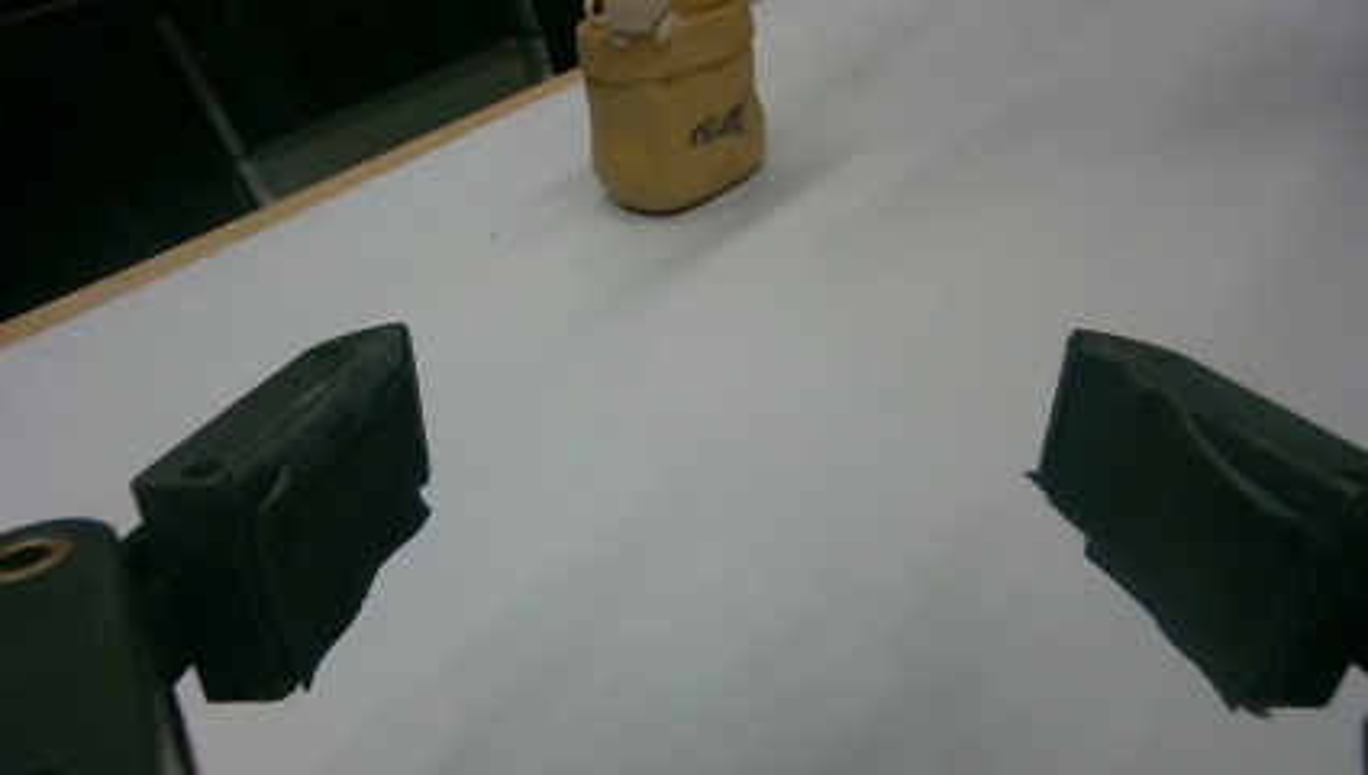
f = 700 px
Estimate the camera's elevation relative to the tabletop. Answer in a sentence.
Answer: The camera is 5.8 inches above the tabletop.
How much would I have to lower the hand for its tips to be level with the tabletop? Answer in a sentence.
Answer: The tool tip's height over the tabletop is 2.9 inches.
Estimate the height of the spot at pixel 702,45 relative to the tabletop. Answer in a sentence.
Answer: The spot at pixel 702,45 is 2.7 inches above the tabletop.
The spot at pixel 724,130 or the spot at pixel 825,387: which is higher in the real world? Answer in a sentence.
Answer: The one that's higher is the spot at pixel 724,130.
